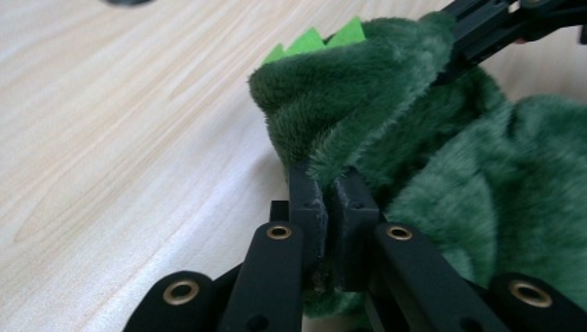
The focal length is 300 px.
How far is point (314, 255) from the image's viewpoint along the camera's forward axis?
0.08 meters

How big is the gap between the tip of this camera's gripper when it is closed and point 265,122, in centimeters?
7.6

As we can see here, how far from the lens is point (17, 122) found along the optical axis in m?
0.16

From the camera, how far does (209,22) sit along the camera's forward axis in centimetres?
21.0

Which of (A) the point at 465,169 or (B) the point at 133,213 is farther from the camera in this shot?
(B) the point at 133,213

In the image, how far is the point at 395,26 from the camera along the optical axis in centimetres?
11.3

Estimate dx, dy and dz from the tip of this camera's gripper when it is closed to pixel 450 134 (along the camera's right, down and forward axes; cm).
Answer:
(5.8, -2.1, 1.5)

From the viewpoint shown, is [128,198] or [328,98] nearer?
[328,98]

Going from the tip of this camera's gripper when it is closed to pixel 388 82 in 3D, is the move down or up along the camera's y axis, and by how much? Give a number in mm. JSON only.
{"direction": "up", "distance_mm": 31}

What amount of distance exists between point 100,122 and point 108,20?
0.09m

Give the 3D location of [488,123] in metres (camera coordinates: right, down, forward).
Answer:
(0.071, -0.016, 0.109)

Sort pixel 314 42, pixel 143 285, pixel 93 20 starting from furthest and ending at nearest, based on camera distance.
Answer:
pixel 93 20, pixel 143 285, pixel 314 42

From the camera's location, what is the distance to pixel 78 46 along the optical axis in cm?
18.8

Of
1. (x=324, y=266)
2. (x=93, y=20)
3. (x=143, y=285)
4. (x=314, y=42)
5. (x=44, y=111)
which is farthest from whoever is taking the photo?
(x=93, y=20)

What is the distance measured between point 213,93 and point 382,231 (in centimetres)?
14.3

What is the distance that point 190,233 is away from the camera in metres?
0.14

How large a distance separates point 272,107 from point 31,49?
0.18 m

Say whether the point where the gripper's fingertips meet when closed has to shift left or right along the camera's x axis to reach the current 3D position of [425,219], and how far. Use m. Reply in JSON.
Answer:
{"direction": "right", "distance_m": 0.032}

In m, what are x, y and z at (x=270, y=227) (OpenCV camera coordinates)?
(-0.006, 0.015, 0.074)

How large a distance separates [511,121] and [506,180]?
2.4 centimetres

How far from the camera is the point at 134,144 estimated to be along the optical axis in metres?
0.16

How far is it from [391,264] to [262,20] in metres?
0.20

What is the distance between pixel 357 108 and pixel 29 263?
0.15 meters

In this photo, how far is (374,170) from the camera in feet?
0.41

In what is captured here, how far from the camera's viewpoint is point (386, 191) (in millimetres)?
123

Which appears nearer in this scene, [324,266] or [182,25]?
[324,266]

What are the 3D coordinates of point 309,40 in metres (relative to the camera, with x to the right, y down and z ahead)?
(0.005, -0.044, 0.104)
